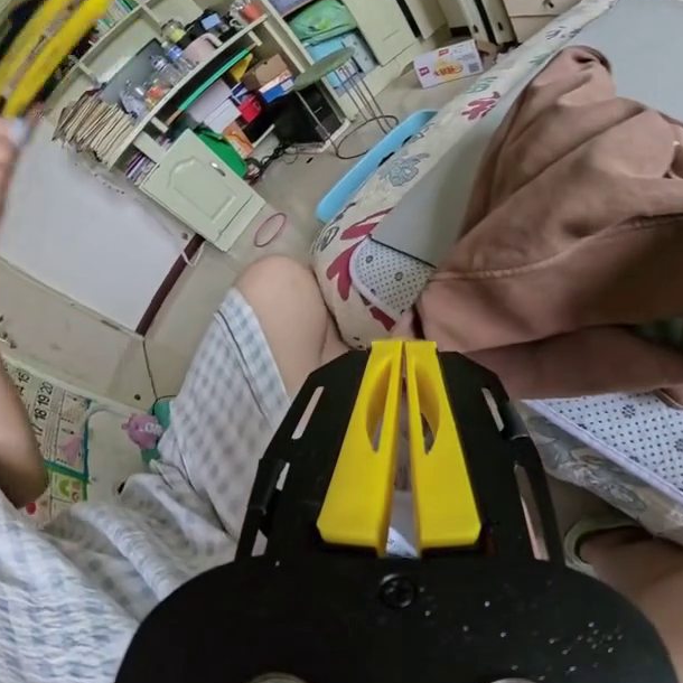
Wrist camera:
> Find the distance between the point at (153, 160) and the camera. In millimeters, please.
I'd estimate 1609 millimeters.
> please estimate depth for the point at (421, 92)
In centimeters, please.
The camera is 169.7 centimeters from the point at (421, 92).
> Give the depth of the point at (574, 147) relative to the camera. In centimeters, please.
About 15.5 centimeters.
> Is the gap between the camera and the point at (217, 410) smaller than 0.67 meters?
Yes.
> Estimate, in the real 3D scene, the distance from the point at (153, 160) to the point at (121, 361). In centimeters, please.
That's roughly 159.3 centimeters.
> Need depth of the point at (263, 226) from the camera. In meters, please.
Estimated at 2.014 meters.
